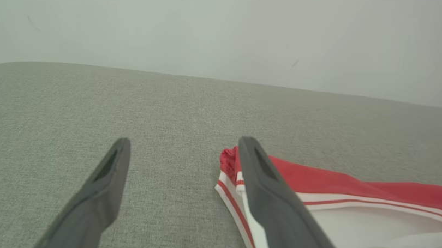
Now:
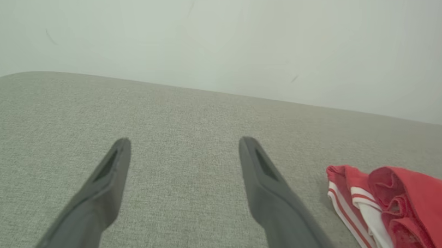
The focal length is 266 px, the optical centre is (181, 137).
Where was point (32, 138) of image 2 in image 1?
[9, 137]
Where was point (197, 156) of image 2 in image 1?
[195, 152]
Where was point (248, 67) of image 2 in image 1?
[246, 52]
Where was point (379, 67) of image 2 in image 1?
[384, 48]
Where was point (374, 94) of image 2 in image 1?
[378, 77]
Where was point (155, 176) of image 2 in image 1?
[149, 177]
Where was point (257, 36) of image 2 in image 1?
[255, 18]
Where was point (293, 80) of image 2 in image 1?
[294, 64]
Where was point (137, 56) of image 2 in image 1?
[127, 42]
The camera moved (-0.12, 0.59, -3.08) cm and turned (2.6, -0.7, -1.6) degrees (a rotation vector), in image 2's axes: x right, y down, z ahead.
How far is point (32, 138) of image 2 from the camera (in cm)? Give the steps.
Same point in image 1: (9, 137)
Lens distortion: small
With the camera's turn undone = (9, 137) rotated by (-2.6, 0.7, 1.6) degrees = (13, 144)
Disparity in x = 13 - 32 = -19 px
Pixels from centre = 13 - 181 = -168 px
Depth = (focal length * move right - pixels from centre * move ahead) / disparity = (266 * (-0.12) - (-168) * (-3.08)) / (-19) = (-31.92 - 517.44) / (-19) = -549.36 / (-19) = 28.9 cm
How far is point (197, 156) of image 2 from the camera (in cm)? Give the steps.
Same point in image 1: (195, 152)
Lens distortion: small
With the camera's turn undone = (195, 152) rotated by (-2.6, 0.7, 1.6) degrees = (198, 165)
Disparity in y = 165 - 156 = 9 px, too small to triangulate
Depth ~ 28.9 cm
